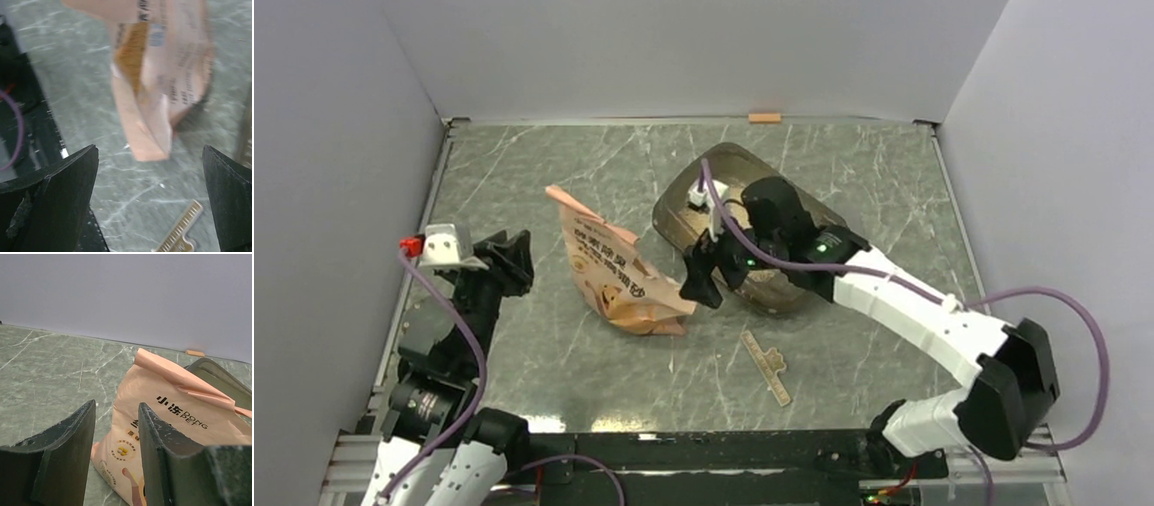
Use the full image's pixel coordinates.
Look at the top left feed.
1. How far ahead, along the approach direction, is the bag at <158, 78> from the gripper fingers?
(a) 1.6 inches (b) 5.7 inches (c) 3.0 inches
(c) 3.0 inches
